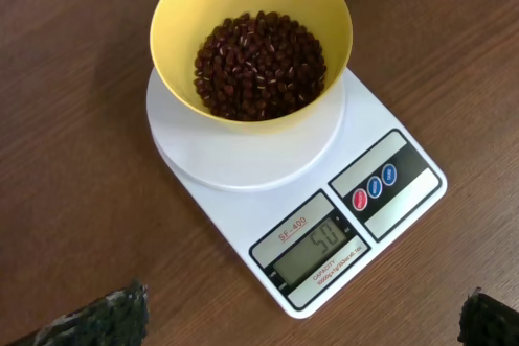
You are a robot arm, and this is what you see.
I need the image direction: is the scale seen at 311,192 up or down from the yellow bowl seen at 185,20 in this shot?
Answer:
down
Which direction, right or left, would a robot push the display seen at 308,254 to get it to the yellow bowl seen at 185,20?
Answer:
left
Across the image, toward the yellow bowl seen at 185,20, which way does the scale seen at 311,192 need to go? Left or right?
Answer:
left
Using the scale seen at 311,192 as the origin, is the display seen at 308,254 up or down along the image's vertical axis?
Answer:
down
